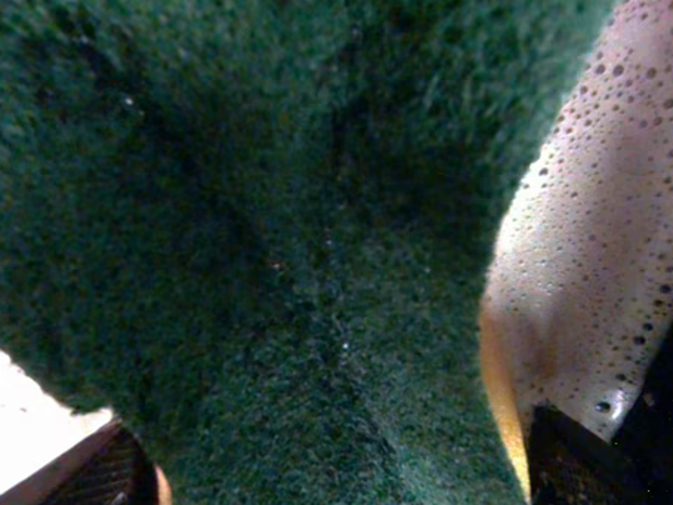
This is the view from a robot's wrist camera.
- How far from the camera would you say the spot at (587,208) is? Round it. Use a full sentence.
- The spot at (587,208) lies at roughly 8 centimetres from the camera.
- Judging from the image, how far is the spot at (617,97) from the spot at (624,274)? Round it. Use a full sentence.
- The distance separating the spot at (617,97) and the spot at (624,274) is roughly 3 centimetres.
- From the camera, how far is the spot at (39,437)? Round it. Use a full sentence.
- The photo places the spot at (39,437) at a depth of 9 centimetres.
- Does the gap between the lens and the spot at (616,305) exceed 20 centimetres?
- No
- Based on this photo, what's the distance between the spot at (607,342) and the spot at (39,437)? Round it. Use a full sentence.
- Measured point to point, the spot at (607,342) and the spot at (39,437) are 11 centimetres apart.
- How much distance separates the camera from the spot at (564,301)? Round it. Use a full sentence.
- The scene depth at the spot at (564,301) is 8 centimetres.
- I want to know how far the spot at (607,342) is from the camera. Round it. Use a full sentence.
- Looking through the camera, the spot at (607,342) is about 8 centimetres away.
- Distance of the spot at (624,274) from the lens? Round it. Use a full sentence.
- The depth of the spot at (624,274) is 8 centimetres.
